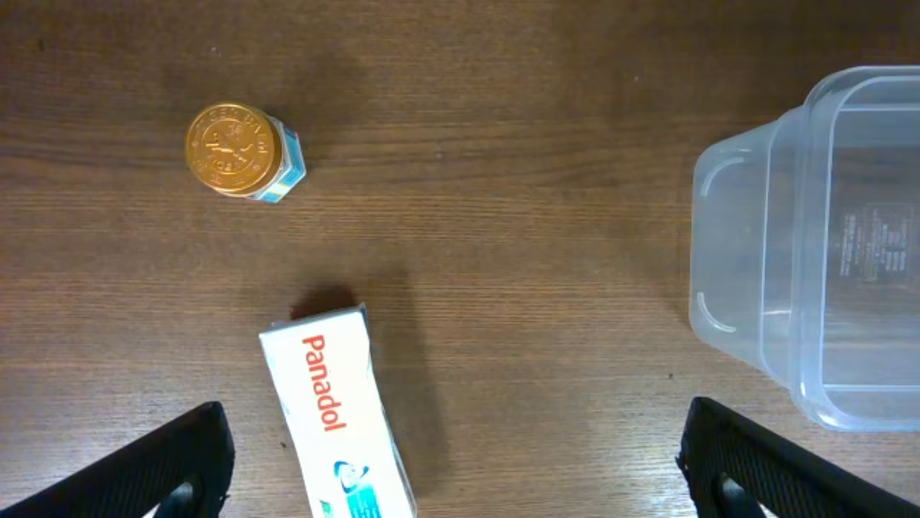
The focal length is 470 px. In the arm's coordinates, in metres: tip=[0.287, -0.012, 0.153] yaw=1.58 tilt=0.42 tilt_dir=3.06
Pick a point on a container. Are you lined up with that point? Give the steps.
Container: at (807, 252)
Where the gripper would land: (448, 310)
Gap right in the image ≈ 0.128 m
Gap up in the image ≈ 0.035 m
Image right, in the arm's axes = (cos(yaw), sin(yaw)) = (cos(1.58), sin(1.58)) = (-0.009, 1.000)
Image up, in the arm's axes = (-sin(yaw), cos(yaw)) = (-1.000, -0.009)
Move = gap right × image right + gap up × image up = 0.128 × (-0.009, 1.000) + 0.035 × (-1.000, -0.009) = (-0.036, 0.128) m
Target = tip + move = (0.287, -0.012) + (-0.036, 0.128) = (0.251, 0.116) m
Distance to move = √((-0.036)² + 0.128²) = 0.133 m
Lined up (within 0.02 m)? 0.133 ≥ 0.02, so no
